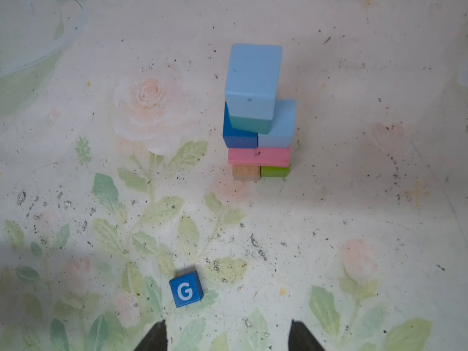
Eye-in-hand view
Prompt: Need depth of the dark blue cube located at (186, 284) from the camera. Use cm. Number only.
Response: 24.9

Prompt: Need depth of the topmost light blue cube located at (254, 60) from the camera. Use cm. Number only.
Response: 13.0

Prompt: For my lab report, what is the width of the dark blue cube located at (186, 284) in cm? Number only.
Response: 3.3

